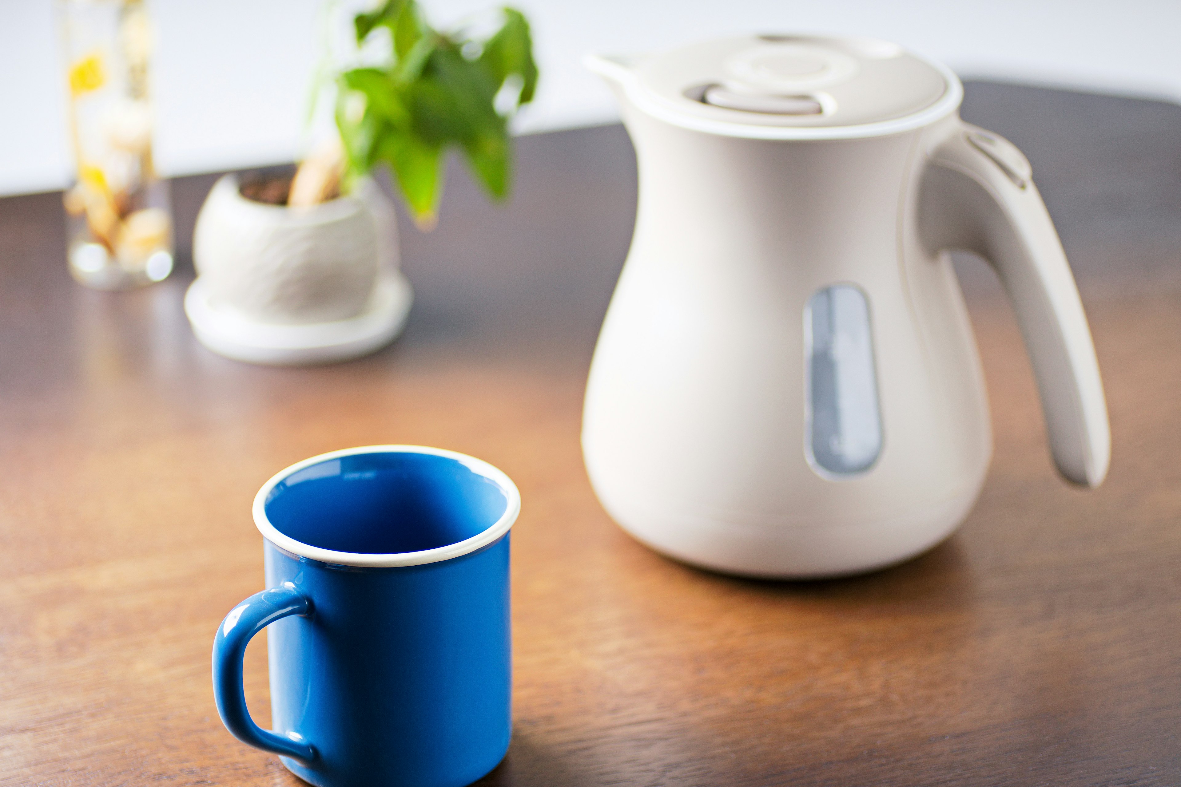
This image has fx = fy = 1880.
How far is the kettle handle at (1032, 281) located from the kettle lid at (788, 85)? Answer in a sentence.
The Euclidean distance from the kettle handle at (1032, 281) to the kettle lid at (788, 85) measures 4.7 inches.

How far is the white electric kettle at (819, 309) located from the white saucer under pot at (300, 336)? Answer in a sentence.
The Euclidean distance from the white electric kettle at (819, 309) to the white saucer under pot at (300, 336) measures 13.2 inches.

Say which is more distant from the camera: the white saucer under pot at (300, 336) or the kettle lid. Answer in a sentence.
Ranking the white saucer under pot at (300, 336) and the kettle lid by depth, the farther comes out as the white saucer under pot.

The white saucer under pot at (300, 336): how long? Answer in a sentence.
A ruler laid along the white saucer under pot at (300, 336) would read about 4.2 inches.

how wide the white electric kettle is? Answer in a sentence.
The real-world width of the white electric kettle is close to 8.2 inches.

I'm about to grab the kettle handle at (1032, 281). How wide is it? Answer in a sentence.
A grasp on the kettle handle at (1032, 281) requires a jaw opening of about 1.0 inches.

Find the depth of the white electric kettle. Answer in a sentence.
The distance from the camera to the white electric kettle is 28.9 inches.

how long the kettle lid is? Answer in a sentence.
A ruler laid along the kettle lid would read about 5.7 inches.

